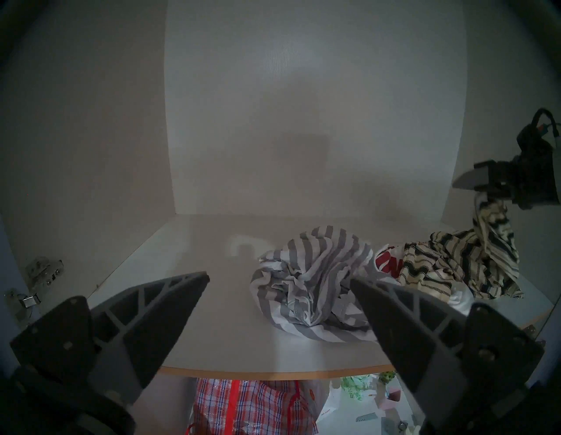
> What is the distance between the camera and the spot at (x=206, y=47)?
About 20.6 inches
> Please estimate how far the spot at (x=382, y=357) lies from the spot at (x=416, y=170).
About 25.1 inches
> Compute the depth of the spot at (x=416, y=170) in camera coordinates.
About 26.8 inches
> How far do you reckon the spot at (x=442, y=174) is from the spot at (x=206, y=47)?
About 33.8 inches
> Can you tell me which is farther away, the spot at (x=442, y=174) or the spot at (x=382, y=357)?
The spot at (x=442, y=174)
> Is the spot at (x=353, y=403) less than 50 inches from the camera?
Yep
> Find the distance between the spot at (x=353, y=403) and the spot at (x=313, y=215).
About 33.5 inches
